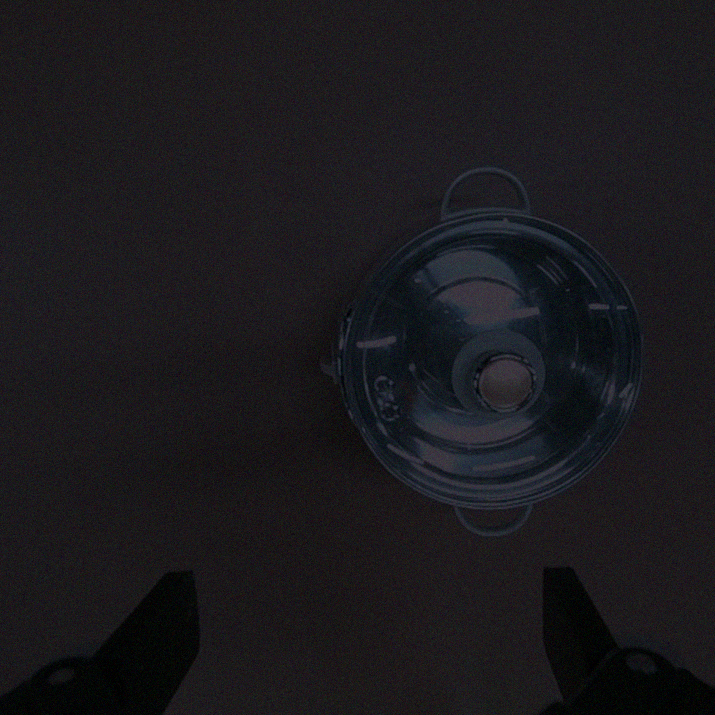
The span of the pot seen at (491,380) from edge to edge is 24.1cm.
